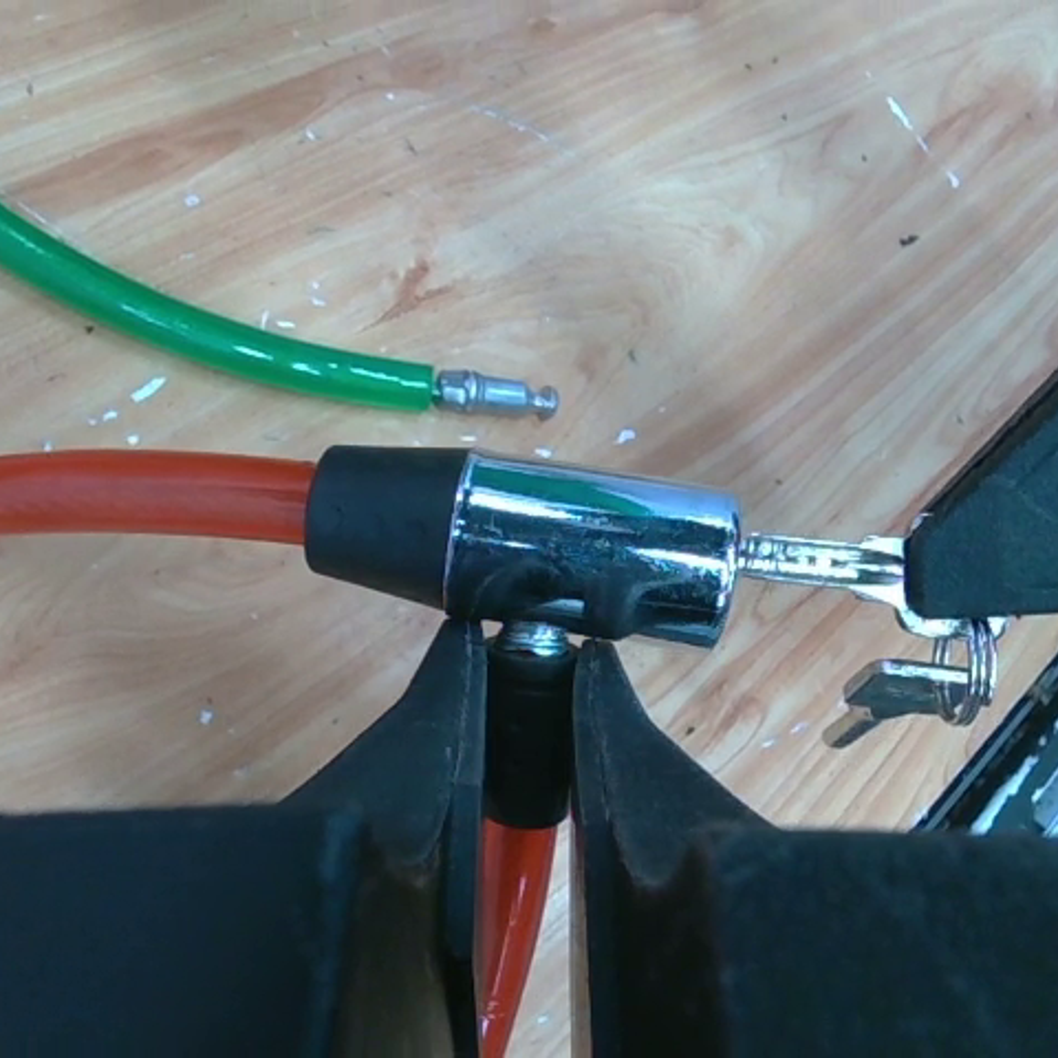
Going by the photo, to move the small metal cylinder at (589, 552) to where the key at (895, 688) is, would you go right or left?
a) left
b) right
b) right
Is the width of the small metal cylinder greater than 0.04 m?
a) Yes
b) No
b) No
